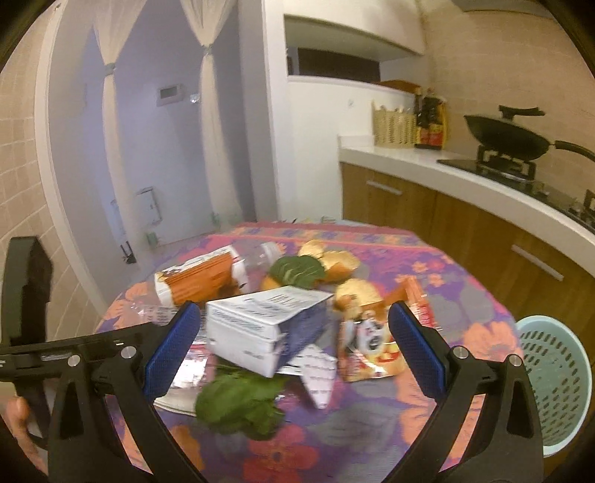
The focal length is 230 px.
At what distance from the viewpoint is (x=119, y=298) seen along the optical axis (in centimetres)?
29.5

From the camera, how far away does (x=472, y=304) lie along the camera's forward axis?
0.22 m

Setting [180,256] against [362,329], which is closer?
[362,329]

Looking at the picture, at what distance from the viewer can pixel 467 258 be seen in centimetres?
42.4

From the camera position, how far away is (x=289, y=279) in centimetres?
25.5

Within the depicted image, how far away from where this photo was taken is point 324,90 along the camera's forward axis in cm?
63.5

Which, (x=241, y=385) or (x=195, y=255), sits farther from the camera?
(x=195, y=255)

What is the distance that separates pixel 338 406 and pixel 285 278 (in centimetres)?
14.9

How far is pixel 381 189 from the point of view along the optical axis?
640 millimetres

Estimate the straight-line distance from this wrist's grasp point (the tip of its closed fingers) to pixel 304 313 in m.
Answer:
0.04

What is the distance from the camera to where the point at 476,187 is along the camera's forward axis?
0.35 m

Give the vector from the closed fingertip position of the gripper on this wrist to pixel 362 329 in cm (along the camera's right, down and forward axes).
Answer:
(5.8, 4.3, 6.1)

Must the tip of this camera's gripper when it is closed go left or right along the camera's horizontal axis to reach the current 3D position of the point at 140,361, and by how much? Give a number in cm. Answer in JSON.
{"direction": "left", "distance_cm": 5.6}

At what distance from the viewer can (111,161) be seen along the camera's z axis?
2.206ft

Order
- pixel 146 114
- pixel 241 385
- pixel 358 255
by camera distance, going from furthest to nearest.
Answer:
pixel 146 114 > pixel 358 255 > pixel 241 385

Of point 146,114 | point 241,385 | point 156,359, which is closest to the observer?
point 156,359

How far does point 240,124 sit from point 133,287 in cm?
81.9

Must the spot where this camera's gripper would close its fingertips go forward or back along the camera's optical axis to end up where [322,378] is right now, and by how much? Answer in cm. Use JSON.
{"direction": "forward", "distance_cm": 3.1}

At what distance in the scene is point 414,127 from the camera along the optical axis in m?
0.75

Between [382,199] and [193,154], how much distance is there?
1.75 meters

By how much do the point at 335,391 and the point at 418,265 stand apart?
0.744 feet

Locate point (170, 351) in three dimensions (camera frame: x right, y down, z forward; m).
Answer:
(-0.050, 0.044, 0.073)

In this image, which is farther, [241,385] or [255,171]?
[255,171]

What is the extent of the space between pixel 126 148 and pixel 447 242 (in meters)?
2.26

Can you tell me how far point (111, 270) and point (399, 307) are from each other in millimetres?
1109

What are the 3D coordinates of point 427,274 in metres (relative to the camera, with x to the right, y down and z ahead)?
(0.187, 0.046, 0.290)

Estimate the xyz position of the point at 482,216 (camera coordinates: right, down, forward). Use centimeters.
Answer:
(39.1, -5.3, 36.4)
